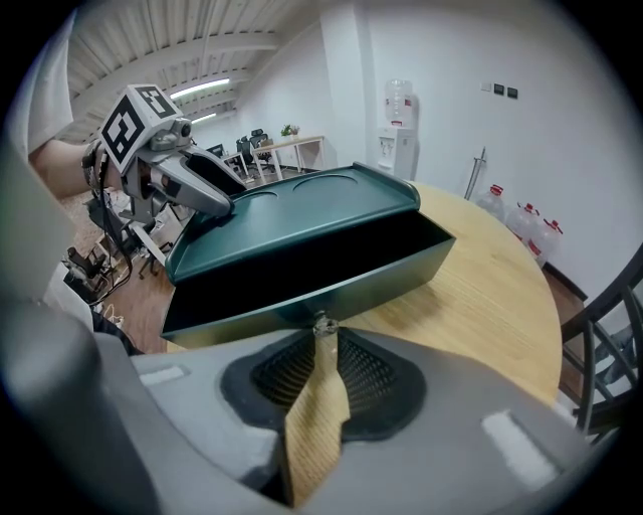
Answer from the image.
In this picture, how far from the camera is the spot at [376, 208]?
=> 12.8 cm, roughly.
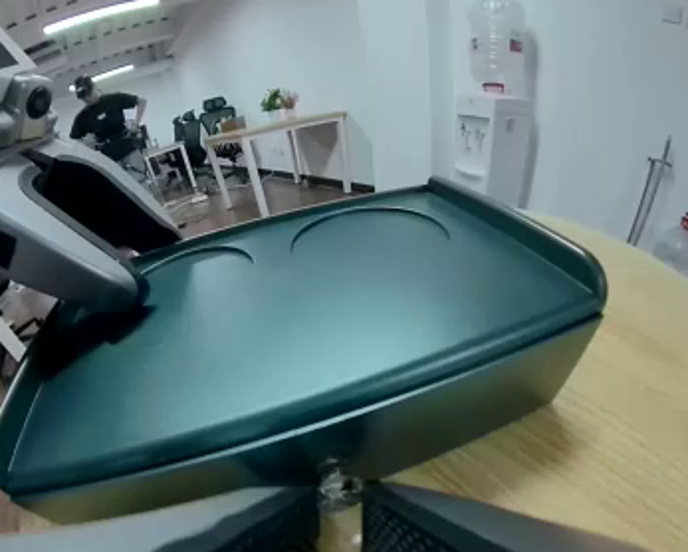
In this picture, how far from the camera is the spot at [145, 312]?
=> 12.2 cm, roughly.
